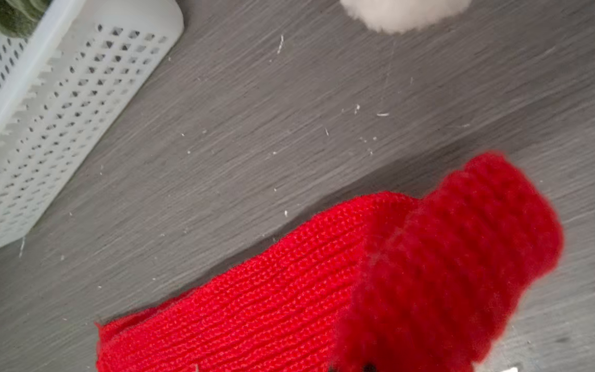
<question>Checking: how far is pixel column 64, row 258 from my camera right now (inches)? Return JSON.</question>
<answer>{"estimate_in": 15.9}</answer>
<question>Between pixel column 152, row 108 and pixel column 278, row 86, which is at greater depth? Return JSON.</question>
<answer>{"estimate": "pixel column 152, row 108"}</answer>
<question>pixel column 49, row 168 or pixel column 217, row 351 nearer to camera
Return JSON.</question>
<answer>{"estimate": "pixel column 217, row 351"}</answer>
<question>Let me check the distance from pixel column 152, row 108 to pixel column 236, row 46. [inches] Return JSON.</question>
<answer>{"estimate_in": 3.8}</answer>
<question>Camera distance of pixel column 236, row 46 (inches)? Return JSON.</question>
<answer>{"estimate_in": 10.8}</answer>
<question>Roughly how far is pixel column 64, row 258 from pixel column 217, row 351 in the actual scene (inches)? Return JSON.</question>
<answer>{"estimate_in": 8.6}</answer>
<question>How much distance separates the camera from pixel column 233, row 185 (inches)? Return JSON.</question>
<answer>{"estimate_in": 11.2}</answer>
